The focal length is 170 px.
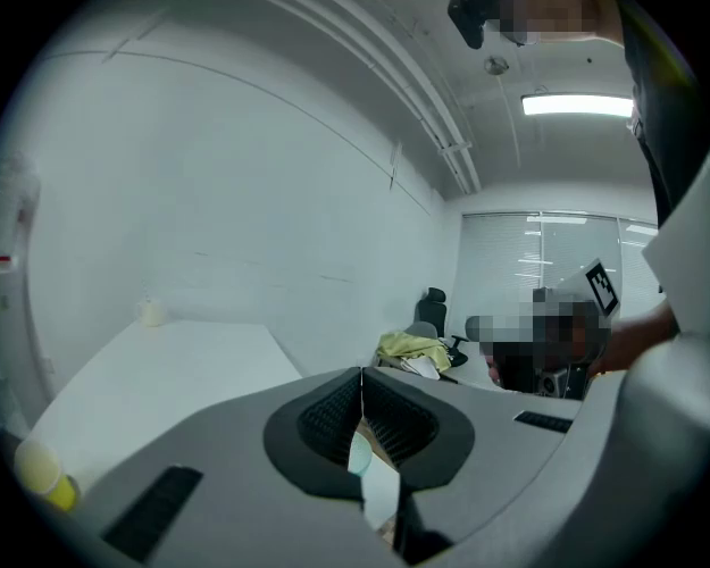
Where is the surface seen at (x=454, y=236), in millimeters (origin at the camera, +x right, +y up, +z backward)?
(1389, 662, -2144)

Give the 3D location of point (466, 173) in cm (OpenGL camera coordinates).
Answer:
(146.6, 147.8, -180.1)

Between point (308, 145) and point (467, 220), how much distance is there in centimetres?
218.1

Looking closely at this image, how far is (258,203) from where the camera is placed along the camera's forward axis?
78.0 cm

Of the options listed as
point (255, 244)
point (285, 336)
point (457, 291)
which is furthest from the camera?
point (457, 291)

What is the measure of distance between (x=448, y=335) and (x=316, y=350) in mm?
1805

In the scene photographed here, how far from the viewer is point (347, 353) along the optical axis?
1.320 meters

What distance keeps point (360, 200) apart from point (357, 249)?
378mm

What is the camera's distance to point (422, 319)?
1.930 meters

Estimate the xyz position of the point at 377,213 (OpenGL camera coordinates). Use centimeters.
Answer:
(18.7, 59.1, -135.8)

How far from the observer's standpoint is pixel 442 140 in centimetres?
129.9

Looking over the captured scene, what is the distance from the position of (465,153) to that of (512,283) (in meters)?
1.568

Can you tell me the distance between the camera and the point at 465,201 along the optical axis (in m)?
2.067

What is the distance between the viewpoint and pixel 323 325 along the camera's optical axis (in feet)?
3.754

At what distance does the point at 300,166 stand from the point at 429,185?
174.9 centimetres

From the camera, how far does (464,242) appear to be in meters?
2.066

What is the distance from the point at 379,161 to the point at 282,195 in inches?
37.84

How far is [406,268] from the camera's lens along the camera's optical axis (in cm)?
171.9

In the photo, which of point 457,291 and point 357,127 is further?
point 457,291

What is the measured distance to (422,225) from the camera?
6.073 ft

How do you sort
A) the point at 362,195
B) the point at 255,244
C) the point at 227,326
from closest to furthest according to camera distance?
1. the point at 227,326
2. the point at 255,244
3. the point at 362,195

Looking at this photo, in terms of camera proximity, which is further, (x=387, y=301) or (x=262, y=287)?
(x=387, y=301)

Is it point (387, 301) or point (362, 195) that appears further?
point (387, 301)
